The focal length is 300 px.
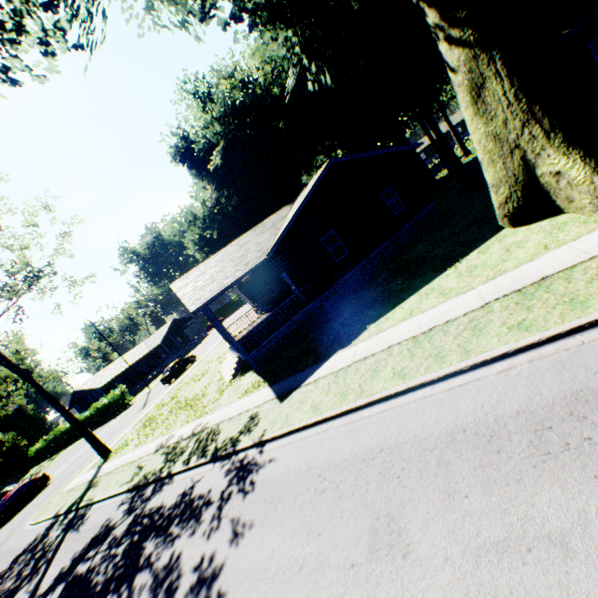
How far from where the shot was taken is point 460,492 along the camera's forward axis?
418cm

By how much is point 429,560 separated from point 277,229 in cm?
1621

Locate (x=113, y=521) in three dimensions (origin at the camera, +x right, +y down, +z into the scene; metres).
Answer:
(-6.79, 8.16, 10.95)

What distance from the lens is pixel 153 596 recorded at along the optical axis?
6.29 metres

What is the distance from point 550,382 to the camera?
4746 mm

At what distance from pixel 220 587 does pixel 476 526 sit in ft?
15.3

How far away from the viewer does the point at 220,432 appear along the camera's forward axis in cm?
1145

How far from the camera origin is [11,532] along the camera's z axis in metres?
20.2

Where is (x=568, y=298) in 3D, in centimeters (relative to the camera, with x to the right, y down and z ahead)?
(531, -1, 589)

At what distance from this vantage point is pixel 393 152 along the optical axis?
18.5 meters

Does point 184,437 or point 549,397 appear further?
point 184,437

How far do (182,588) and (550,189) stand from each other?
45.1 ft

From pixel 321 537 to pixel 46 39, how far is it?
19.0 meters

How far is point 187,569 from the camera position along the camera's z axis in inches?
250

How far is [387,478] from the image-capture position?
513 cm

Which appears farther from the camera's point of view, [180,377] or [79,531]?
[180,377]

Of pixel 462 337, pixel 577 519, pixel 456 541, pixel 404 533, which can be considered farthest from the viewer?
pixel 462 337

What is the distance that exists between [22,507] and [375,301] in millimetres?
34677

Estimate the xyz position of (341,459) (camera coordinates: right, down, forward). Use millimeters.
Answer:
(889, 3350, 6250)

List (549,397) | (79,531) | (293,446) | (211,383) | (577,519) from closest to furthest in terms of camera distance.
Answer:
(577,519) < (549,397) < (293,446) < (79,531) < (211,383)

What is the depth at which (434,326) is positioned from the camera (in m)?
8.20

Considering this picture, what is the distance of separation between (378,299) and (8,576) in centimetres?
2017

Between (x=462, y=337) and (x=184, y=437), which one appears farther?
(x=184, y=437)
